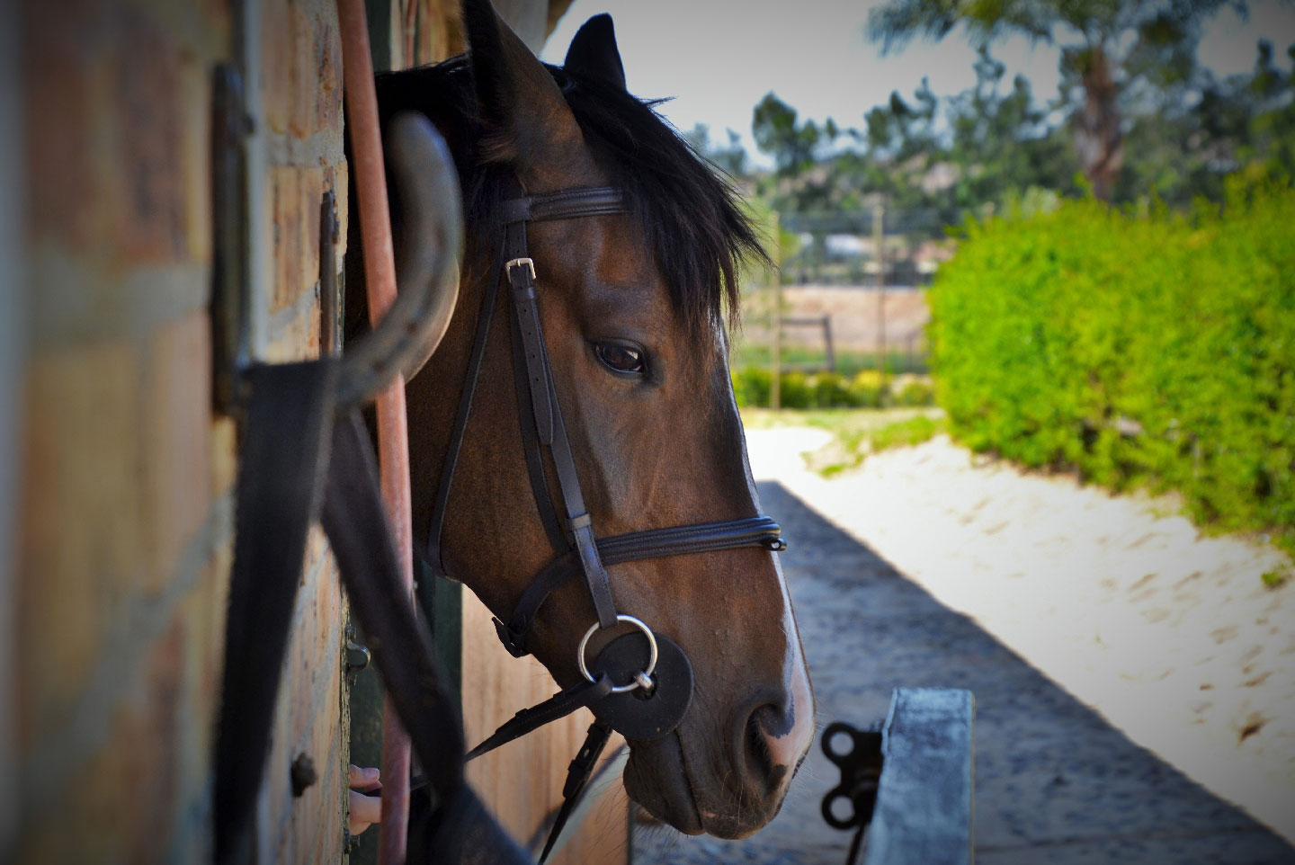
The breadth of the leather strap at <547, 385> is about 0.9 inches.
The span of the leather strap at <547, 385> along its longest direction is 15.0 inches.
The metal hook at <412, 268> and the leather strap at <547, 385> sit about 19.0 inches from each other.
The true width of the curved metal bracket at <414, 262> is 4.5 inches.
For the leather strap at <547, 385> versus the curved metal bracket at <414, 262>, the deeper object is the leather strap.
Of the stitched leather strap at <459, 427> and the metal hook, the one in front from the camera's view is the metal hook.
